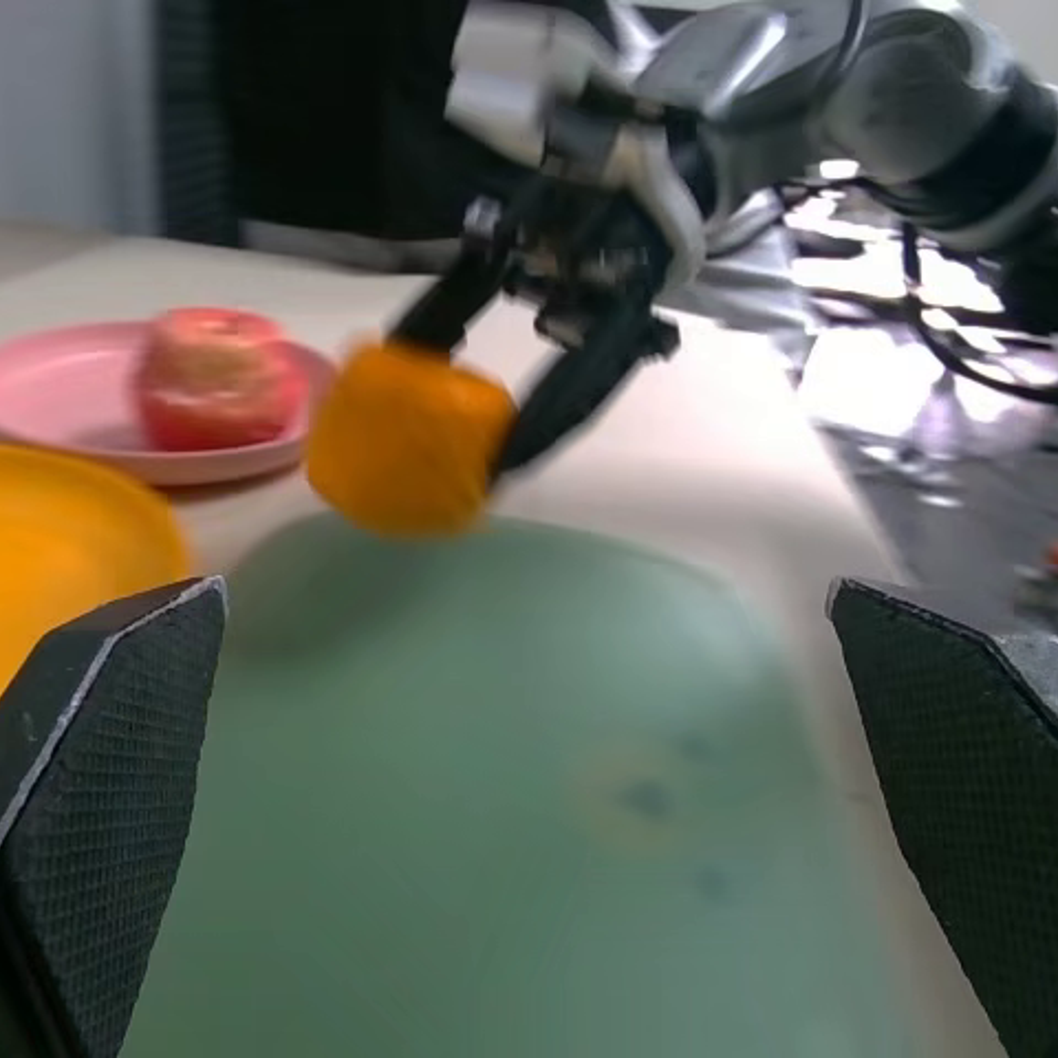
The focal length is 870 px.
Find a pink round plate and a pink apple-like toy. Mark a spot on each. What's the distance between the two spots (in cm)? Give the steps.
Pink round plate: at (42, 391), depth ≈ 46.0 cm
Pink apple-like toy: at (212, 375), depth ≈ 38.8 cm
Offset in the image plane ≈ 11.2 cm
Depth offset = 46.0 − 38.8 = 7.2 cm
Total distance = √(offset in the image plane² + depth offset²) = √(11.2² + 7.2²) = 13.3 cm
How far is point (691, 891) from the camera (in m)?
0.224
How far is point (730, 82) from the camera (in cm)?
29.0
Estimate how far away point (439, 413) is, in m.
0.258
